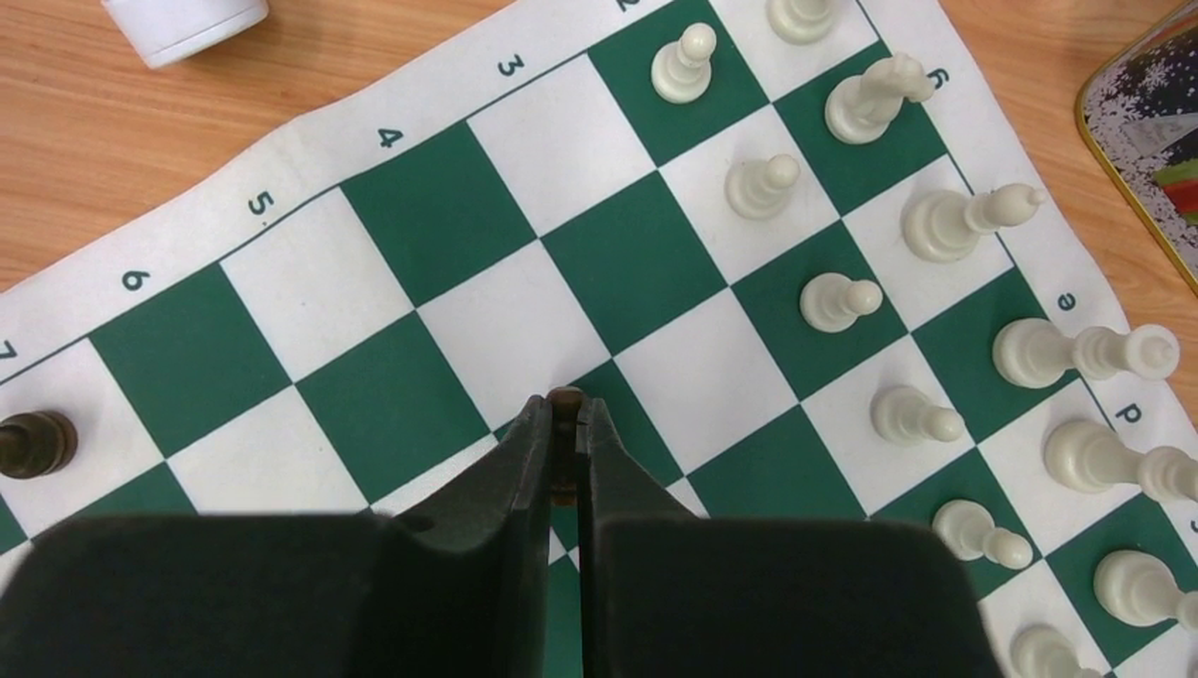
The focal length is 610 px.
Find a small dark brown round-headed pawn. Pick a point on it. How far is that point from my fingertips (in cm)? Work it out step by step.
Where the fingertips would meet: pixel (568, 416), depth ≈ 14.9 cm
Small dark brown round-headed pawn: pixel (38, 438), depth ≈ 14.4 cm
Ahead = object depth - fingertip depth = 14.4 - 14.9 = -0.5 cm
Right of the fingertips ≈ -12.6 cm
Down from the fingertips ≈ 0.5 cm
Distance = √(ahead² + right² + down²) = √((-0.5)² + (-12.6)² + 0.5²) = 12.6 cm
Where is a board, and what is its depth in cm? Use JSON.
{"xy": [472, 246], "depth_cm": 16.1}
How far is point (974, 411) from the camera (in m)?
0.169
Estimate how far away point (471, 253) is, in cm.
16.1
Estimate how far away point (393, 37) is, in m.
0.162
